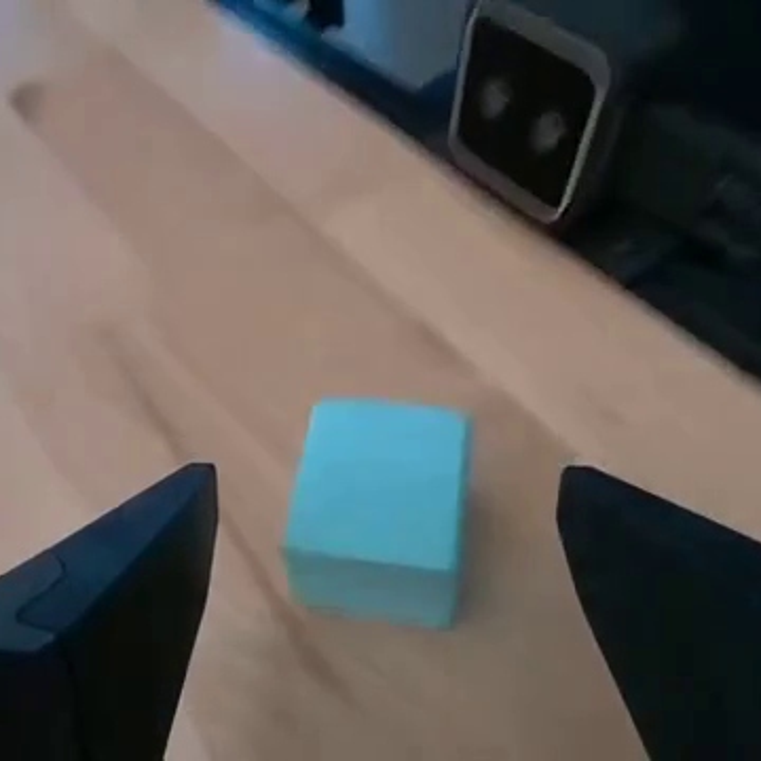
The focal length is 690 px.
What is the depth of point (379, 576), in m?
0.113
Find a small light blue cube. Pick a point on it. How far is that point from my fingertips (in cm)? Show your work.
Where the fingertips would meet: pixel (390, 507), depth ~ 11.0 cm
Small light blue cube: pixel (385, 472), depth ~ 11.7 cm
Ahead = object depth - fingertip depth = 11.7 - 11.0 = 0.7 cm
Right of the fingertips ~ 0.0 cm
Down from the fingertips ~ -0.5 cm
Straight-line distance = sqrt(ahead**2 + right**2 + down**2) = sqrt(0.7**2 + 0.0**2 + (-0.5)**2) = 0.9 cm
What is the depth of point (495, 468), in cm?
14.8
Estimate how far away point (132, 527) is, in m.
0.081
